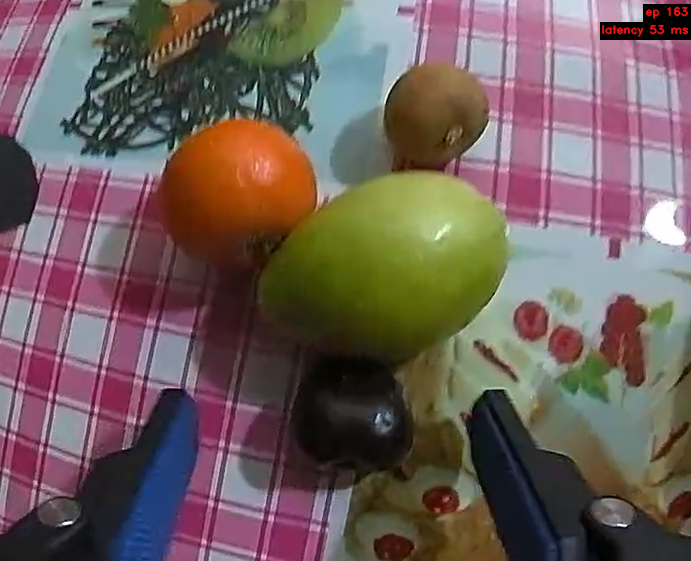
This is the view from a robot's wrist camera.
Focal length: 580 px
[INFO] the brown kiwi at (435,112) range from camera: 0.128 metres
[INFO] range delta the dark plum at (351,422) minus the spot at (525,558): 0.040 metres
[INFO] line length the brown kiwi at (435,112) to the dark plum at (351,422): 0.072 metres
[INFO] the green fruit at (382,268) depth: 0.110 metres
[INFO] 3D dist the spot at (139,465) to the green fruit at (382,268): 0.057 metres
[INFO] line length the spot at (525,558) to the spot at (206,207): 0.091 metres
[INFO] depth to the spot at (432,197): 0.113 metres
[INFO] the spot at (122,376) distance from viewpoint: 0.144 metres
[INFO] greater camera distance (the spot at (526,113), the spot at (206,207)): the spot at (526,113)
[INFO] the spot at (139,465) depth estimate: 0.089 metres
